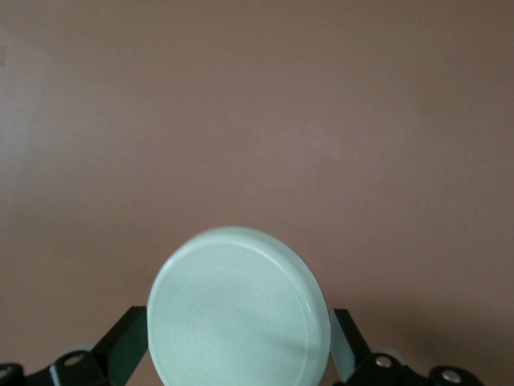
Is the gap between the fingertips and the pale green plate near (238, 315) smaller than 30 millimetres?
yes

